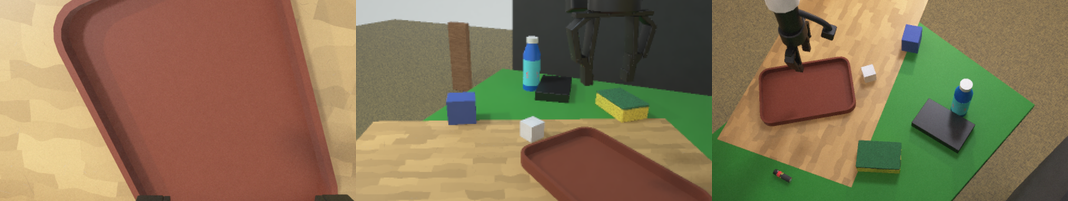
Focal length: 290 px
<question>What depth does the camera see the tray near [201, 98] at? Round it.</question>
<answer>about 10 in</answer>
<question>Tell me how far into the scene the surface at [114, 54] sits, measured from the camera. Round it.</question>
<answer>about 9 in</answer>
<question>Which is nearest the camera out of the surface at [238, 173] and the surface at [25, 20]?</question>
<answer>the surface at [25, 20]</answer>
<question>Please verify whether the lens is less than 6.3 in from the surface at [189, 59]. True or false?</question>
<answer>false</answer>
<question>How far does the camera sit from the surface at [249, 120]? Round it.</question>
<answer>about 10 in</answer>
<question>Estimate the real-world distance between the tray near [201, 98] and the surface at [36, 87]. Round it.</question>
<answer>about 6 in</answer>
